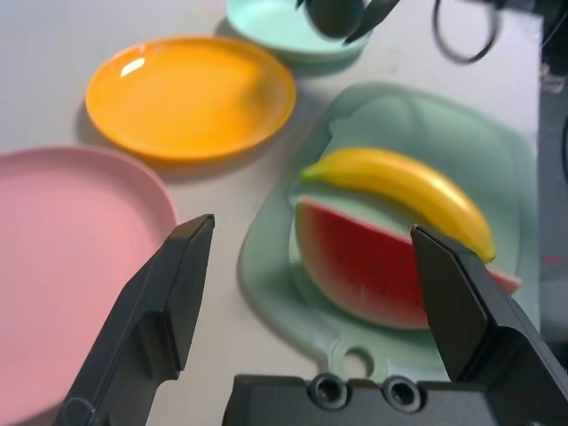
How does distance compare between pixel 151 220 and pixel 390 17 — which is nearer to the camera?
pixel 151 220

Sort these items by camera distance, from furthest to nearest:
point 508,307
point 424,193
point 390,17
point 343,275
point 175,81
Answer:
1. point 390,17
2. point 175,81
3. point 424,193
4. point 343,275
5. point 508,307

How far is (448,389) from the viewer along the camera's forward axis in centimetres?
6.0

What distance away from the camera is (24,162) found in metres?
0.270

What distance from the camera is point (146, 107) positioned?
0.346 m

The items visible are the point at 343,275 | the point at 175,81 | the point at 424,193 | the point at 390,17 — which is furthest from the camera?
the point at 390,17

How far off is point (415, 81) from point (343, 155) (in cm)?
20.3

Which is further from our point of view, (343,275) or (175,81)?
(175,81)

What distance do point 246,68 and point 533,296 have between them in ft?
1.157

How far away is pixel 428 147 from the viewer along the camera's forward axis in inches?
13.62

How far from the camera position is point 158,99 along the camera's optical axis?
1.167ft

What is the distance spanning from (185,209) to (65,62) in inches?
10.16

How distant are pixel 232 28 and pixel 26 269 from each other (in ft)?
1.241

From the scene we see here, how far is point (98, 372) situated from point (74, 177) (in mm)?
260

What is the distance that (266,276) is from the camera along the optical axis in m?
0.248

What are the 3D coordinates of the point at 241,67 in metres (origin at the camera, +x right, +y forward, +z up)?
(-0.049, 0.401, 0.172)

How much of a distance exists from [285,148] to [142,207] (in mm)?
141

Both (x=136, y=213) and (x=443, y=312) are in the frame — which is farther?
(x=136, y=213)

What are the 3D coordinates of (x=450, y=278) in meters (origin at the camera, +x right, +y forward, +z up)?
(0.047, 0.097, -0.017)

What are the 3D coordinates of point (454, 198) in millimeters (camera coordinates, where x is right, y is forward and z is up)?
(137, 278, 14)

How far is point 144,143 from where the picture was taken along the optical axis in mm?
312

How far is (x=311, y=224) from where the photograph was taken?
20.3 cm

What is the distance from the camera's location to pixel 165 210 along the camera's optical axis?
25.5 centimetres
